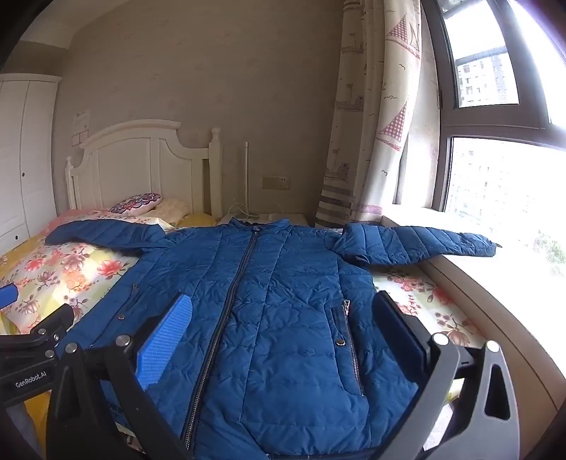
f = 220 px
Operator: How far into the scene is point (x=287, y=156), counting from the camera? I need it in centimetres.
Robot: 129.2 centimetres
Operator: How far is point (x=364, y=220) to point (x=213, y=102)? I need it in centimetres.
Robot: 115.0 centimetres
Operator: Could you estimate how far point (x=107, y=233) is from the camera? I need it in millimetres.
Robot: 497 millimetres
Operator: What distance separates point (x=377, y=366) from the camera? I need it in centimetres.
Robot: 22.7 centimetres
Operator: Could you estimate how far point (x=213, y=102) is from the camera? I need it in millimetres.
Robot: 1161 millimetres
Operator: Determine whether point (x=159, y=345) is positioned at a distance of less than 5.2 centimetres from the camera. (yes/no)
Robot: no
